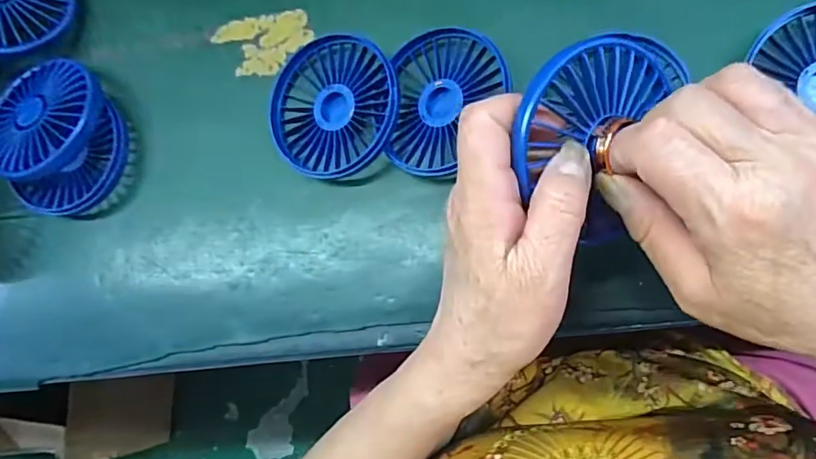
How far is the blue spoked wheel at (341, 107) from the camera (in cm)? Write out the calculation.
Endpoints: (333, 34), (333, 180)
True size ≈ 9.1 cm
Size in pixels = 180 − 34 = 146 px
Focal length ≈ 550 px
Depth = focal length × true size ÷ size in pixels = 550 × 9.1 ÷ 146 = 34.3 cm
